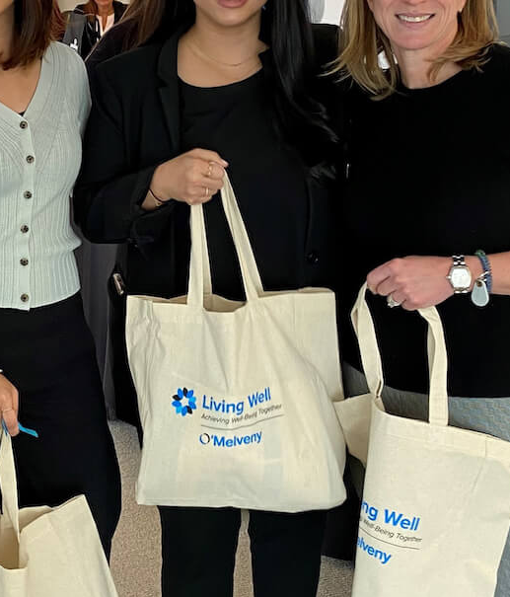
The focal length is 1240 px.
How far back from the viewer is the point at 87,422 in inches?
83.8

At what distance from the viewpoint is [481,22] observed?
1932 millimetres

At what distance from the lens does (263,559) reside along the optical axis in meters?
2.27

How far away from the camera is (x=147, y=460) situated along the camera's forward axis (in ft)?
6.76

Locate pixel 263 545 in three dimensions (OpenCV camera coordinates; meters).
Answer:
(0.01, 0.44, 2.26)

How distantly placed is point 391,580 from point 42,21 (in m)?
1.05

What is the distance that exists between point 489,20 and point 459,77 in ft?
0.37

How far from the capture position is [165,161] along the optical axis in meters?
2.03

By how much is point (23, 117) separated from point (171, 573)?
2.89 ft

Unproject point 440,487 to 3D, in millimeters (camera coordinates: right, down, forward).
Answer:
(271, 279, 1881)

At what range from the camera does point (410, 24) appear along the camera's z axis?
6.24 ft

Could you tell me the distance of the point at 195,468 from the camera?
205 cm

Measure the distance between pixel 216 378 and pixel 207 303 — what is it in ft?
0.43

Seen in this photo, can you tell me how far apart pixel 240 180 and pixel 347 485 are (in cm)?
88

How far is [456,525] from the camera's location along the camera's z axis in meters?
1.90

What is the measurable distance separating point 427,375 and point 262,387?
10.2 inches

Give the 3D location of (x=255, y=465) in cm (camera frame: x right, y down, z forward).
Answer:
(0, 27, 205)

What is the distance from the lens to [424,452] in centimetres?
187
